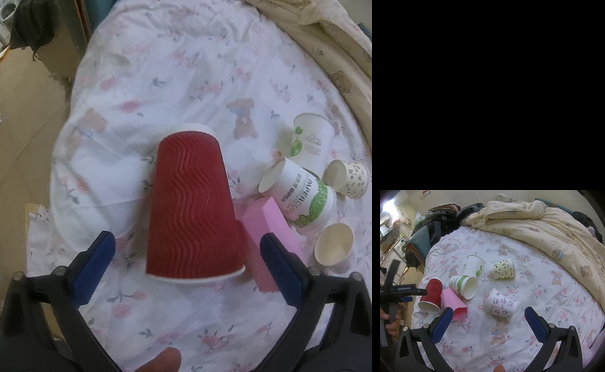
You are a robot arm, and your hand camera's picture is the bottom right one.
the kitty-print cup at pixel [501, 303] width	7.4cm
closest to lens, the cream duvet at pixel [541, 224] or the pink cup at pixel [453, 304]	The pink cup
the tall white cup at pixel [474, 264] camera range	28.9cm
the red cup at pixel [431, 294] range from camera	23.9cm
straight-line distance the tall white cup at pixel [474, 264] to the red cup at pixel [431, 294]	17.9cm
